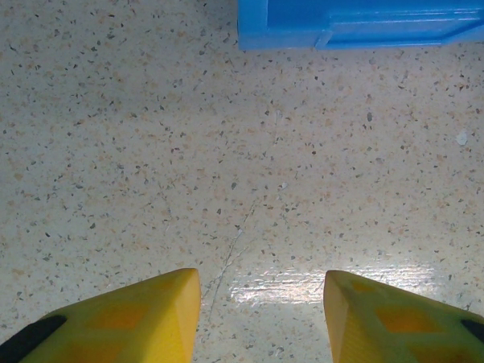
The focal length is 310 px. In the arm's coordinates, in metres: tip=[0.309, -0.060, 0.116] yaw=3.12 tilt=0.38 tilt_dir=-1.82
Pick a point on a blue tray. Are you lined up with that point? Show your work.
Blue tray: pixel (283, 13)
Spot straight below the gripper: (247, 208)
Offset right in the picture: about 0.013 m
Offset up in the picture: about 0.096 m
Picture right, in the arm's axes = (cos(yaw), sin(yaw)) = (cos(3.12), sin(3.12)) = (-1.000, 0.022)
Picture up, in the arm's axes = (-sin(yaw), cos(yaw)) = (-0.022, -1.000)
Move = offset right * picture right + offset up * picture up = 0.013 * (-1.000, 0.022) + 0.096 * (-0.022, -1.000) = (-0.015, -0.096) m
Goal = tip + move = (0.309, -0.060) + (-0.015, -0.096) = (0.294, -0.156) m
Distance to move = sqrt((-0.015)^2 + (-0.096)^2) = 0.097 m
Lined up (within 0.02 m)? 0.097 >= 0.02, so no
